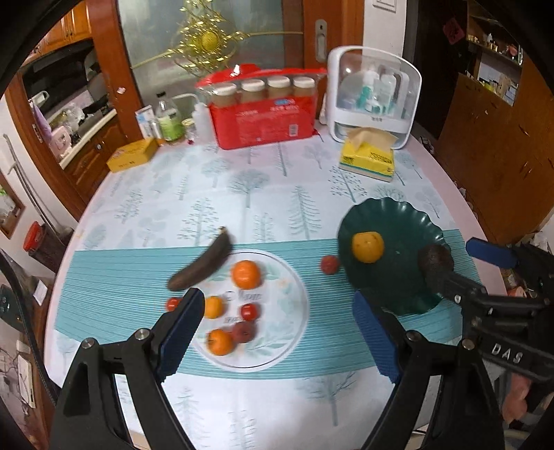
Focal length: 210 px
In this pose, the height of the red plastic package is 21.6 cm.
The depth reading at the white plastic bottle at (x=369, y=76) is 44.2 cm.
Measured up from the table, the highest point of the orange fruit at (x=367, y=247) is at 5.6 cm.
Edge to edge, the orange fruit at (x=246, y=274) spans 4.5 cm.
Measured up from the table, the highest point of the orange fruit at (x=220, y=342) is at 3.3 cm.
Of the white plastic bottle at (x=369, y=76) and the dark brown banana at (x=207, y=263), the dark brown banana is less tall.
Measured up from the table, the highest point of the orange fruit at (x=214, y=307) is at 2.7 cm.
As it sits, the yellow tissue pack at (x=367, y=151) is 9.7 cm tall.
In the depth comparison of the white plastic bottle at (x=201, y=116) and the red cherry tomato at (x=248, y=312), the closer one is the red cherry tomato.
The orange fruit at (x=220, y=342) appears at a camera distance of 25.1 cm.
